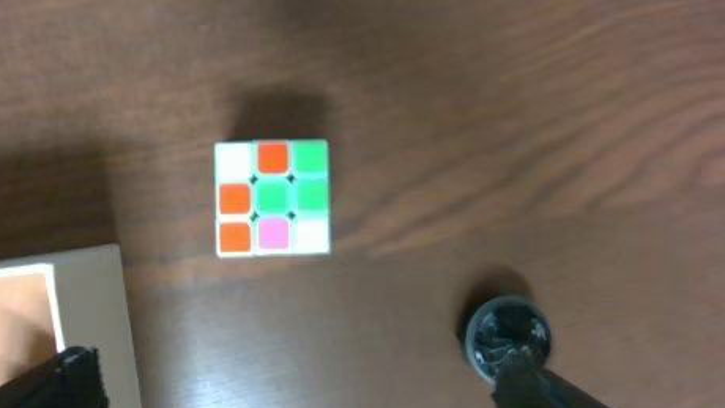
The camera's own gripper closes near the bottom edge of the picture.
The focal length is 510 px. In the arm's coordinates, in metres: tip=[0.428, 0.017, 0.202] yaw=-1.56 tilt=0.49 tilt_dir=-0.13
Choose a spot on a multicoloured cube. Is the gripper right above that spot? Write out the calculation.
Multicoloured cube: pixel (271, 174)
Going straight down, the gripper lands at: (266, 285)
Offset right in the picture ≈ 0.001 m
Offset up in the picture ≈ 0.059 m
Picture right, in the arm's axes = (cos(yaw), sin(yaw)) = (cos(-1.56), sin(-1.56)) = (0.011, -1.000)
Picture up, in the arm's axes = (-sin(yaw), cos(yaw)) = (1.000, 0.011)
Move = offset right * picture right + offset up * picture up = 0.001 * (0.011, -1.000) + 0.059 * (1.000, 0.011) = (0.059, 0.000) m
Goal = tip + move = (0.428, 0.017) + (0.059, 0.000) = (0.487, 0.017) m
Length of the move = sqrt(0.059^2 + 0.000^2) = 0.059 m
Lined up (within 0.02 m)? 0.059 >= 0.02, so no
